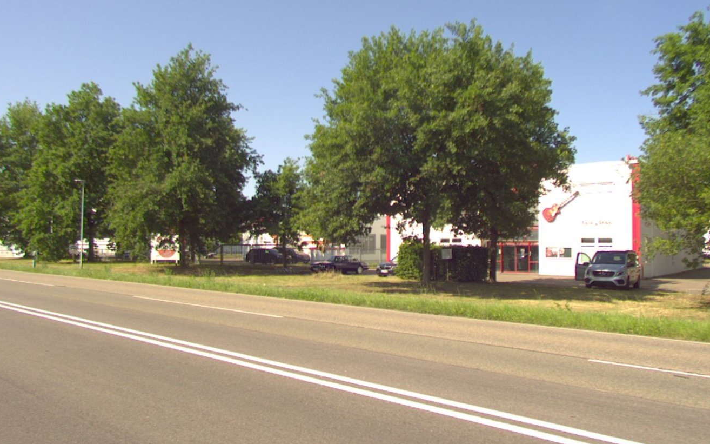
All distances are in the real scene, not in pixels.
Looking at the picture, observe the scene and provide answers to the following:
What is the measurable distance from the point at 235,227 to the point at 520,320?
3159cm

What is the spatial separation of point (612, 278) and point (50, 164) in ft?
144

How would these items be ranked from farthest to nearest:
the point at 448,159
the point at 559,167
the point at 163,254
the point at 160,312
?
the point at 163,254 > the point at 559,167 > the point at 448,159 > the point at 160,312

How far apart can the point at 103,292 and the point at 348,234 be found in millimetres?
8494

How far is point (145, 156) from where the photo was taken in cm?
3636

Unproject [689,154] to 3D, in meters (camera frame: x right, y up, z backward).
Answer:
(9.77, 1.91, -15.89)

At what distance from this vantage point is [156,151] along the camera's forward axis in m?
33.3

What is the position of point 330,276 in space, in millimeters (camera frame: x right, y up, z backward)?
(-1394, -3058, -31105)

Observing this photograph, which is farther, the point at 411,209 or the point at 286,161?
the point at 286,161

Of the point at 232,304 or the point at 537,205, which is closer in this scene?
the point at 232,304

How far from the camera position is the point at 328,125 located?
21.1 metres

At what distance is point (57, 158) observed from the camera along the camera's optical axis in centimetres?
4248

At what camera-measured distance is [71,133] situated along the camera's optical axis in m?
42.5

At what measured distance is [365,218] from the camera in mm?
20315

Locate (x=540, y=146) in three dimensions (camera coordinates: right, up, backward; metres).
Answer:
(6.49, 2.55, -19.00)

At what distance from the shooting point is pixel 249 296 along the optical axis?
656 inches

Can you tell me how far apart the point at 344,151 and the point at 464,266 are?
11270 mm

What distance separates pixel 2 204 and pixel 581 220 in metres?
51.3

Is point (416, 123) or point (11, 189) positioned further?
point (11, 189)

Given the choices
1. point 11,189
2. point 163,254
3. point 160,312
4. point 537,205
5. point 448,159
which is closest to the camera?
point 160,312

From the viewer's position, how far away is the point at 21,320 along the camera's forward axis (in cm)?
977

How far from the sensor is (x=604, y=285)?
25.5 metres

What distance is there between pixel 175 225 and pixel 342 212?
23.8m
